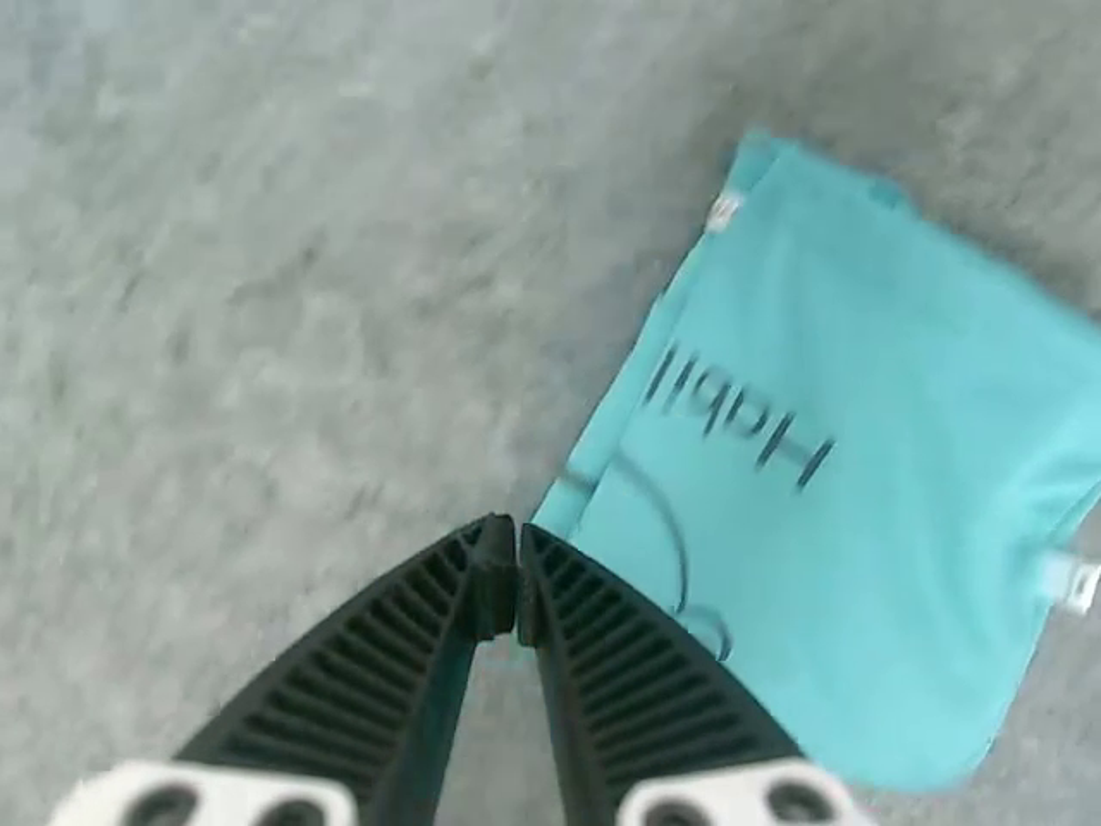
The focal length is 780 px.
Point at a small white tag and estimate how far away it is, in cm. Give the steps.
Pixel: (728, 202)
Opposite edges: (709, 231), (734, 194)
Size in pixels = √((734 - 709)² + (231 - 194)²) = 45 px
True size ≈ 1.2 cm
Depth = focal length · true size / size in pixels = 780 · 1.2 / 45 = 20.8 cm
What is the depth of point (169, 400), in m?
0.239
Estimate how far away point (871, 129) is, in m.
0.227
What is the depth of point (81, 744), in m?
0.262
